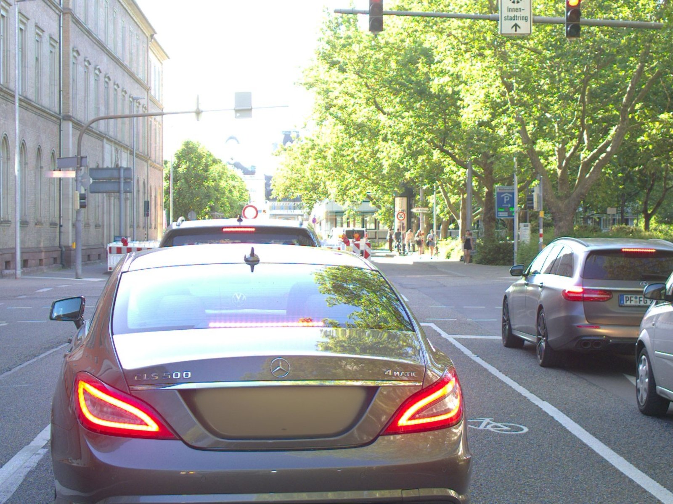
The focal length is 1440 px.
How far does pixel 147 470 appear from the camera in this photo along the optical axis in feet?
18.3

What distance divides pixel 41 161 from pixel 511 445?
41250 millimetres

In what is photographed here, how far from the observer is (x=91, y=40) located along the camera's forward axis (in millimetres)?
59112

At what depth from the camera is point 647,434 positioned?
1102 centimetres

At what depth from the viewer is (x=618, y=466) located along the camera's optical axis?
9.45 meters

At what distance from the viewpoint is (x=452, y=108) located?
65.6 metres

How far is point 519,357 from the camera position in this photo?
17776 millimetres

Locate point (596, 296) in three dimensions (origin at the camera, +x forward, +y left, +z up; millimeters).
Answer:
(15445, -2776, -470)

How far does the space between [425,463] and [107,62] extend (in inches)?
2341

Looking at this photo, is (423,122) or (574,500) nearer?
(574,500)

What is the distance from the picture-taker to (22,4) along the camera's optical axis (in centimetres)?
4638

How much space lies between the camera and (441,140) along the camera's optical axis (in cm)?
6907

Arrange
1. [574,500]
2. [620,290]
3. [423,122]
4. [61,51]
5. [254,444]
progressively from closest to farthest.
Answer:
[254,444], [574,500], [620,290], [61,51], [423,122]

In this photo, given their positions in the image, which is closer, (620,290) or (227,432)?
(227,432)

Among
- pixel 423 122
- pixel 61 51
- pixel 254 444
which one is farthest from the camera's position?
pixel 423 122

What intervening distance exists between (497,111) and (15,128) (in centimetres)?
1893

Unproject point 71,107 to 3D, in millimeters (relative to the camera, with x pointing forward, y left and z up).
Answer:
(55963, 10342, 5597)

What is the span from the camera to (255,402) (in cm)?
572

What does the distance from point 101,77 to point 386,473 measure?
2297 inches

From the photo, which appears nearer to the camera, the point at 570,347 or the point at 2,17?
the point at 570,347

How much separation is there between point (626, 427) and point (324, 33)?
60.6m

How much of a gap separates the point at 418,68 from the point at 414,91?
1.48 m

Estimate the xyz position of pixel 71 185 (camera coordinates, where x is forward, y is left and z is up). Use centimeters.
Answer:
(5592, 1033, 259)
